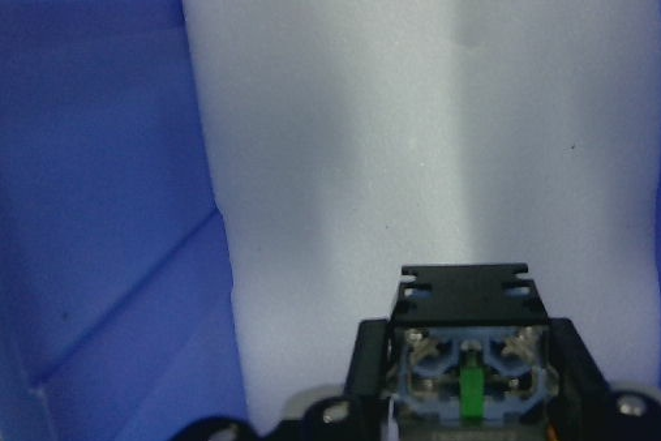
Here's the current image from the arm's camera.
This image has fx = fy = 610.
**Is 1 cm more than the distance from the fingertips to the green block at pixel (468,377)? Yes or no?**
No.

